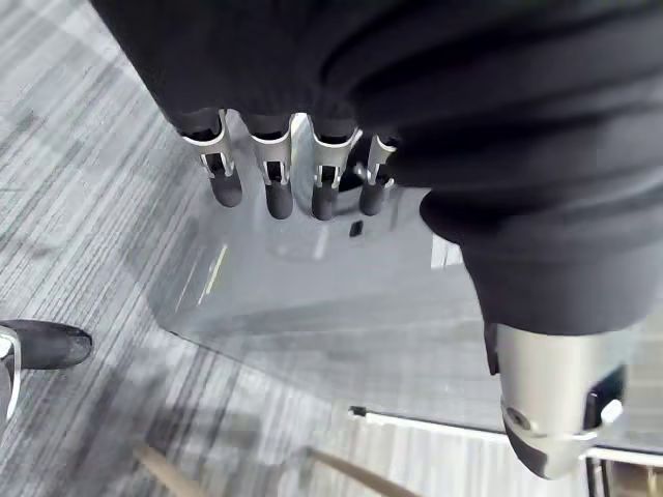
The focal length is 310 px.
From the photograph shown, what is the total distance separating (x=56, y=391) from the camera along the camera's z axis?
19.78 inches

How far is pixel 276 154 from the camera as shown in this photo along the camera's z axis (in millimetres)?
141

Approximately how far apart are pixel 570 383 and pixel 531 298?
3.2cm

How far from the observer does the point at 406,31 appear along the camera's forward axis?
4.9 centimetres

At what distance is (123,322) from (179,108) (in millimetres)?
627

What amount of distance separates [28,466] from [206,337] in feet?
1.009

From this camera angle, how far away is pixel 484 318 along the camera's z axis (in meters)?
0.093

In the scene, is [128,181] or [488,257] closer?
[488,257]

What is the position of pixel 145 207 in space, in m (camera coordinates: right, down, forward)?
(-0.400, -0.105, 0.649)

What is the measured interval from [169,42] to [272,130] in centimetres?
6.0

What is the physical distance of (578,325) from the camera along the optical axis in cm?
7.2

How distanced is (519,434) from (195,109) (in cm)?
14.6

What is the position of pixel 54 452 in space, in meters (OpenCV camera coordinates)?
(-0.447, 0.306, 0.485)

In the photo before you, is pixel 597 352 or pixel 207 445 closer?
pixel 597 352

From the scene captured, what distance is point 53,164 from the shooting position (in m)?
0.574

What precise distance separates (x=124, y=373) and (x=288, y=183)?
1.950 ft

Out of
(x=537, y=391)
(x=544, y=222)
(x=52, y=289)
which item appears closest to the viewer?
(x=544, y=222)

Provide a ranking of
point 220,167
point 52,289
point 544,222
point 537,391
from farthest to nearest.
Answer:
point 52,289, point 220,167, point 537,391, point 544,222

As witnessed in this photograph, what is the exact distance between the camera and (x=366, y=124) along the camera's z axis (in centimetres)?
6.9

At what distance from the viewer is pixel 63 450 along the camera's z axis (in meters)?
0.493

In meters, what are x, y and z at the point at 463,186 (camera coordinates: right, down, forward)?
(0.025, -0.015, 0.064)

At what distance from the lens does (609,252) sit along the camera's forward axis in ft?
0.193

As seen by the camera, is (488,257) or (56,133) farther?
(56,133)
